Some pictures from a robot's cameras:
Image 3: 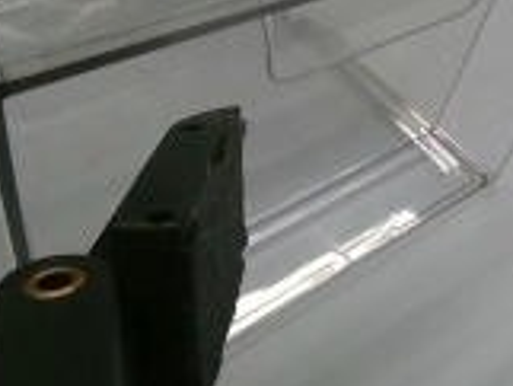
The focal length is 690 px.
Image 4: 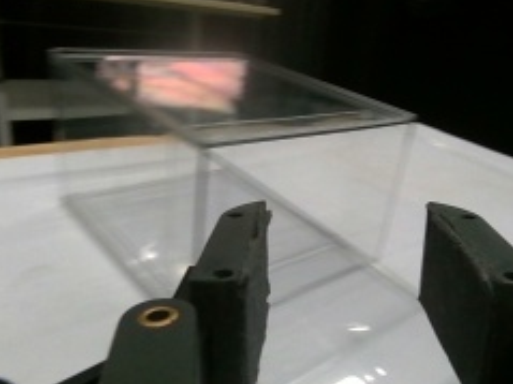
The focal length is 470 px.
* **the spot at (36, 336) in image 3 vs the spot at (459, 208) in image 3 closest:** spot at (36, 336) in image 3
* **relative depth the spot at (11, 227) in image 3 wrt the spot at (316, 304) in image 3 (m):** -0.095
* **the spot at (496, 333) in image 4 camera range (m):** 0.069
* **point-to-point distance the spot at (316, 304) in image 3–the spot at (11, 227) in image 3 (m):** 0.112
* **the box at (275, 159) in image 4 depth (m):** 0.236
